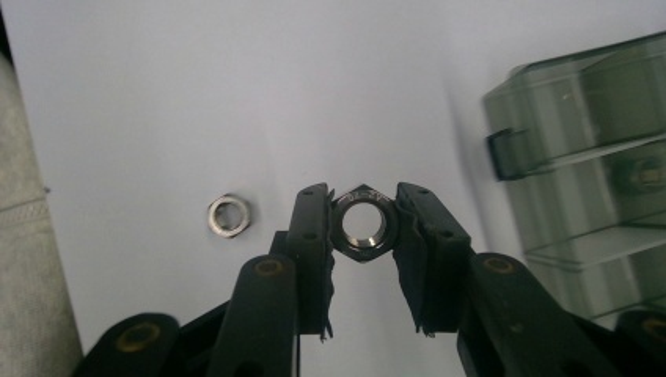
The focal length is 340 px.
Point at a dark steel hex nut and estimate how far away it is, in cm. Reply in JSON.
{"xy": [362, 248], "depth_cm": 9.3}
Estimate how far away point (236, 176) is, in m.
0.19
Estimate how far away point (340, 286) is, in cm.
19.1
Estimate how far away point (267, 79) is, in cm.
19.1
